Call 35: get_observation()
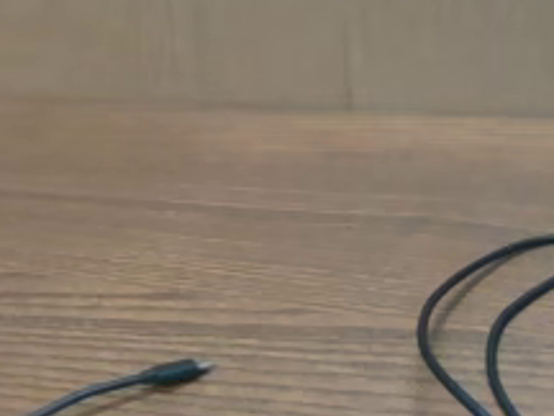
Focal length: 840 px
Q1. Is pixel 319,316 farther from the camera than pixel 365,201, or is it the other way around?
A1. pixel 365,201

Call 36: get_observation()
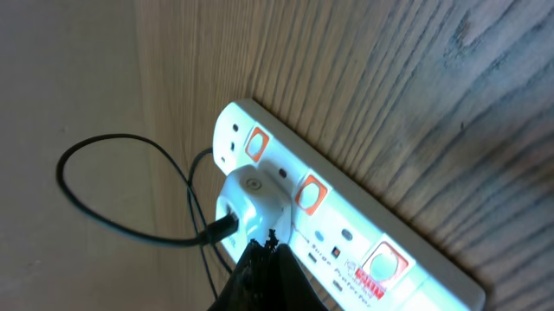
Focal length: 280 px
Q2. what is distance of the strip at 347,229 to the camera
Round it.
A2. approx. 16 centimetres

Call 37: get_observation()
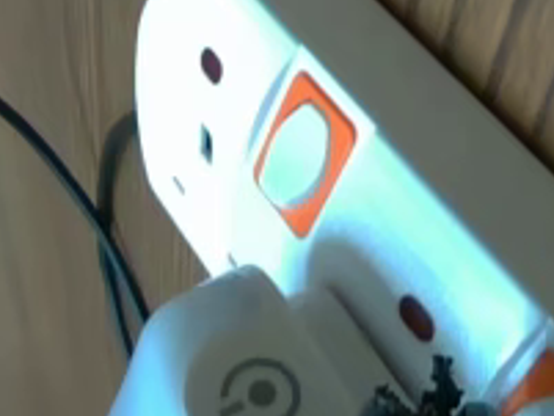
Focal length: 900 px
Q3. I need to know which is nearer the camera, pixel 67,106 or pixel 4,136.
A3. pixel 67,106

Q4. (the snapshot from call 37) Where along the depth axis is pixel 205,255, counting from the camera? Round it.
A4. approx. 18 centimetres

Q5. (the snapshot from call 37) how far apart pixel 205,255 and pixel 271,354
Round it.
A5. approx. 7 centimetres

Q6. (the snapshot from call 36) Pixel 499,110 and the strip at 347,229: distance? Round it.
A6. approx. 9 centimetres

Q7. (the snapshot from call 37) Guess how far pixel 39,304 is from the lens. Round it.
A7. approx. 54 centimetres

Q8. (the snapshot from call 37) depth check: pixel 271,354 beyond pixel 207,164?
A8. no

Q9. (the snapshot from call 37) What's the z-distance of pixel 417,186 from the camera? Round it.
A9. approx. 12 centimetres

